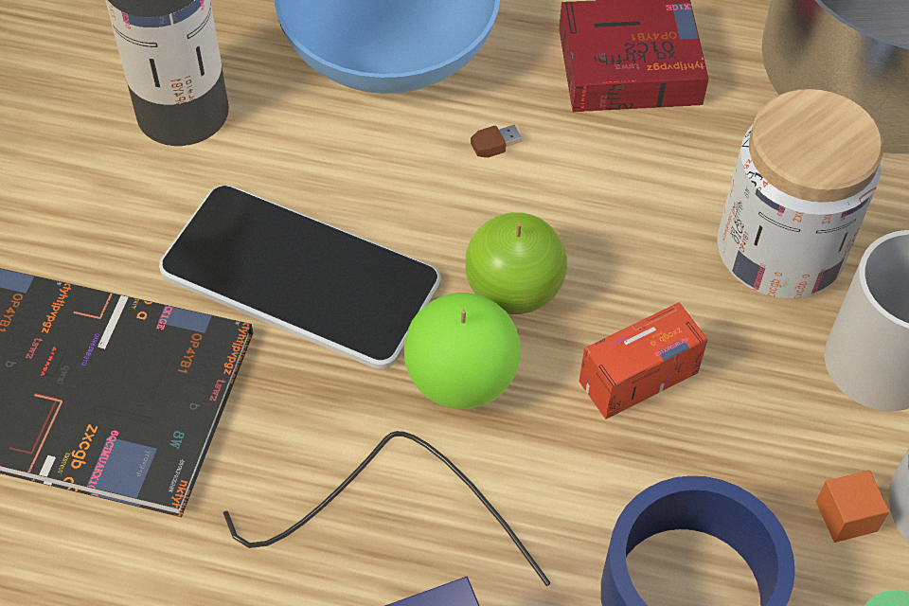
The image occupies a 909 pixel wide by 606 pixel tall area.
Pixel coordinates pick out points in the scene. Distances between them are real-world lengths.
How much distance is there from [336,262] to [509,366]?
140 mm

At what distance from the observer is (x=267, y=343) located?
33.41 inches

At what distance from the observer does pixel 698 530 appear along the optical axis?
785mm

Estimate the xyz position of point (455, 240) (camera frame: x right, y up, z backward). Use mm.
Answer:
(1, 39, -891)

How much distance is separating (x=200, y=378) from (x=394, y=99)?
243mm

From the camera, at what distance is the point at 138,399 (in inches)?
32.04

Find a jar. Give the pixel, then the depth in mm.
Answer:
(799, 192), 787 mm

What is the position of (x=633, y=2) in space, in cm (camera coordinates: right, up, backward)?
(11.9, 20.0, -96.8)

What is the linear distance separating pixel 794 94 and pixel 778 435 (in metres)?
0.192

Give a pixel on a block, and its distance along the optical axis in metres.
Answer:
(852, 506), 0.767 metres

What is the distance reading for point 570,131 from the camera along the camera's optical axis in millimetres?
940

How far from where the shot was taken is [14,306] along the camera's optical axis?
33.36 inches

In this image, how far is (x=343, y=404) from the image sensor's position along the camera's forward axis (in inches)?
32.53

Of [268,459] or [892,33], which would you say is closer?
[268,459]

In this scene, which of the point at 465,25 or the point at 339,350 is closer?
the point at 339,350

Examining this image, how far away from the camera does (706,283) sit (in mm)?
875

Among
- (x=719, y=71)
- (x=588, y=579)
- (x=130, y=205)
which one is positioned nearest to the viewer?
(x=588, y=579)

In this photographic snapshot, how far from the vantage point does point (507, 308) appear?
2.739ft

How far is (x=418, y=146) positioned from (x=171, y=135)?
0.512 ft
